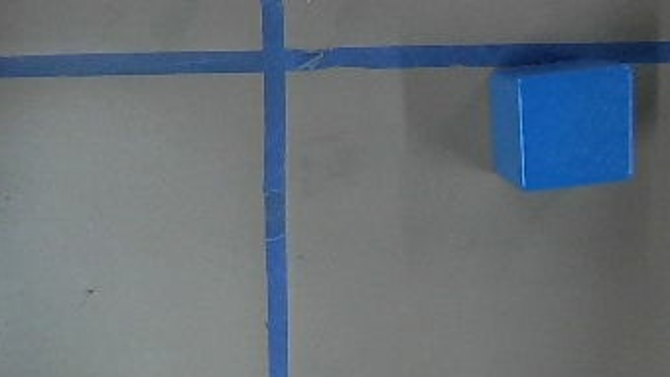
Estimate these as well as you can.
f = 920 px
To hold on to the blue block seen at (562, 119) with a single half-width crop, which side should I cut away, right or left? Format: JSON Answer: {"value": "left"}
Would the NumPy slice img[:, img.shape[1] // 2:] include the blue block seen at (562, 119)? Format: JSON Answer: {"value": "yes"}
